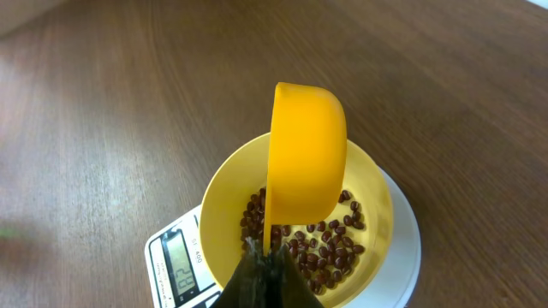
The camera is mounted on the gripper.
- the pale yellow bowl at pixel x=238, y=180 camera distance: 0.210 m
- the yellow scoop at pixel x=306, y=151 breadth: 0.030 m
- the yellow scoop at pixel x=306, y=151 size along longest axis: 0.060 m
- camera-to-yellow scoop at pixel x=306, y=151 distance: 0.106 m
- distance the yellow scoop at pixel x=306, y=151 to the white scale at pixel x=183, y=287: 0.188 m
